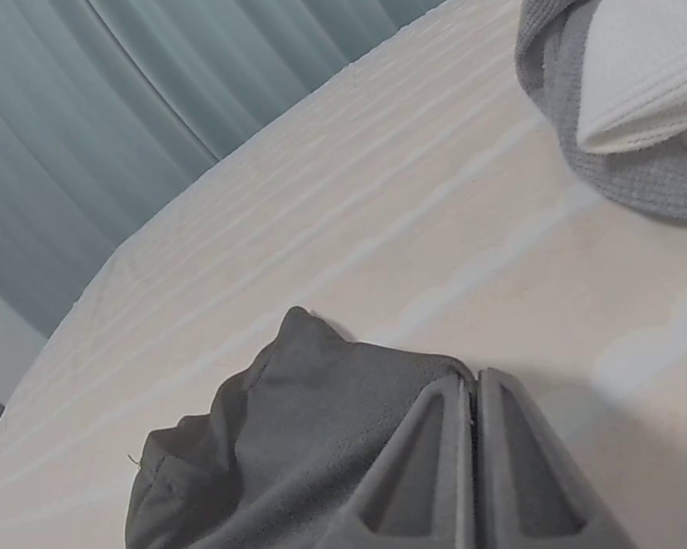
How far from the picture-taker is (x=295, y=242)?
12.92 inches

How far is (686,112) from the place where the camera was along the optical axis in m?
0.078

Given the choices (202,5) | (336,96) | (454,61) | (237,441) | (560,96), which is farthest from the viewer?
(202,5)

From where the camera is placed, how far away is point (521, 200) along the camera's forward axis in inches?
6.86

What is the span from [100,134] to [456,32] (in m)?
1.463

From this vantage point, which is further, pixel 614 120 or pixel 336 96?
pixel 336 96

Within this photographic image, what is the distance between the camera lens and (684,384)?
0.084 metres

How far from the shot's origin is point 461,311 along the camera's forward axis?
160 mm

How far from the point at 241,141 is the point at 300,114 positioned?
67.1 cm

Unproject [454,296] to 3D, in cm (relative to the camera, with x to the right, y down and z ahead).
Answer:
(4.5, 1.0, 16.7)

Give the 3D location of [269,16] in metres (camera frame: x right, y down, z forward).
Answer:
(-0.272, -0.778, 1.141)

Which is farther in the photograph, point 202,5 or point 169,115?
point 169,115

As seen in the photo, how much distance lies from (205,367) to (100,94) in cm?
149.0

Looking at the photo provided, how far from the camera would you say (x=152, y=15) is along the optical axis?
1.163 m

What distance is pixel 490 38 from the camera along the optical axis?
1.202ft

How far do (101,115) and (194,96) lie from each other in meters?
0.398

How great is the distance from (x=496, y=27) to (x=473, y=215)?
1.082 feet

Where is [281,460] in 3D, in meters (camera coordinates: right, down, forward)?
(-0.025, 0.071, 0.159)

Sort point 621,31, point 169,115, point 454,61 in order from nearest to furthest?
point 621,31 < point 454,61 < point 169,115

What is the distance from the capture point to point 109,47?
1.240 metres

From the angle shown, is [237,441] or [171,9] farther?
[171,9]

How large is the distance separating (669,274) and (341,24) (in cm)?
129.5

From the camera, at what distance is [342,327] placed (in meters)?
0.210
